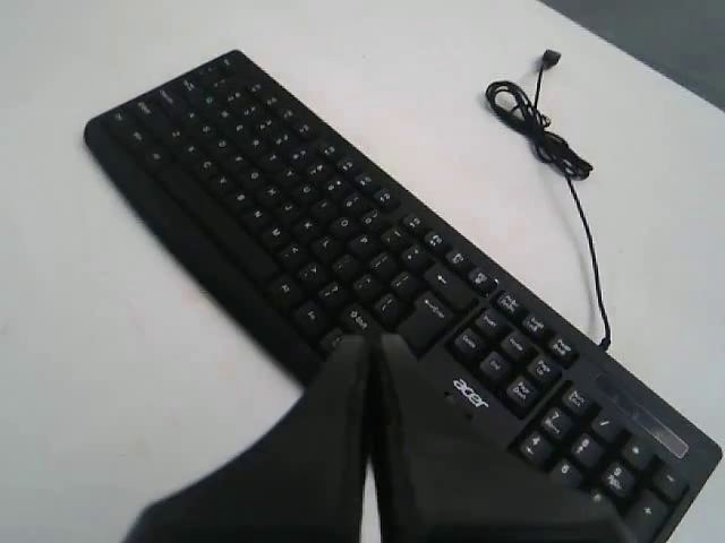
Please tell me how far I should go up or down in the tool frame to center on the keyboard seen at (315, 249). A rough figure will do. It's 50 millimeters down in the gripper's frame.
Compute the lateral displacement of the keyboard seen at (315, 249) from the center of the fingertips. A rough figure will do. 28 millimeters to the left or so.
